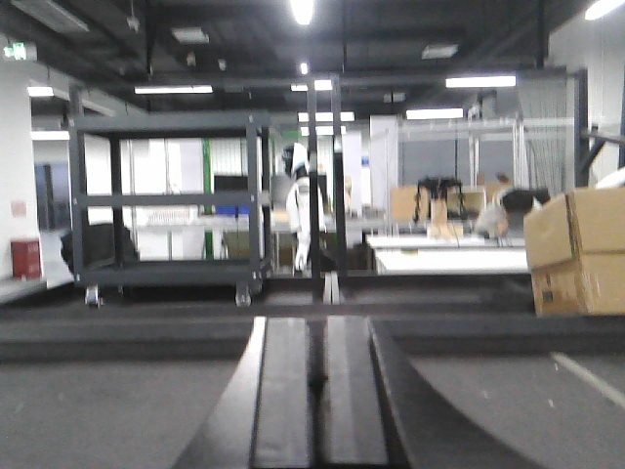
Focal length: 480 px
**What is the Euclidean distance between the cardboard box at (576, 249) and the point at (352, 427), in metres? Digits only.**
1.054

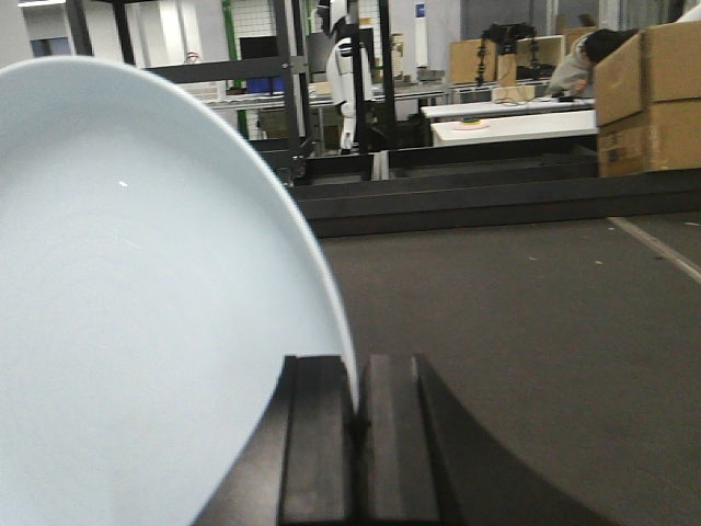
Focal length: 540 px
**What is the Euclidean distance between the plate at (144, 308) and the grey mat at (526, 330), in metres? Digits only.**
0.607

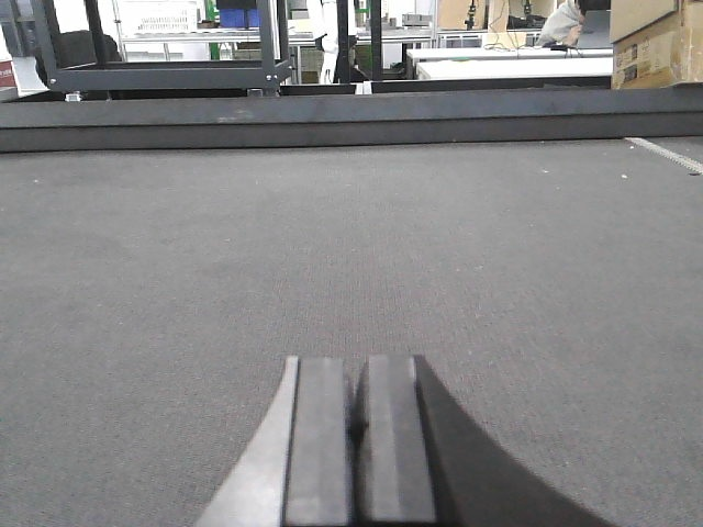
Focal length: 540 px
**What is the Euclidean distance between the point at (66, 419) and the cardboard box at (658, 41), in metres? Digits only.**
0.988

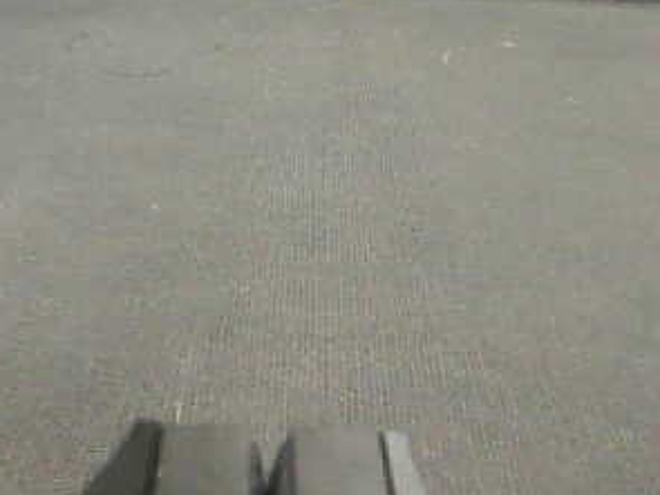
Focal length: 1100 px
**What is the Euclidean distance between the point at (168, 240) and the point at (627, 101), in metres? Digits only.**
0.352

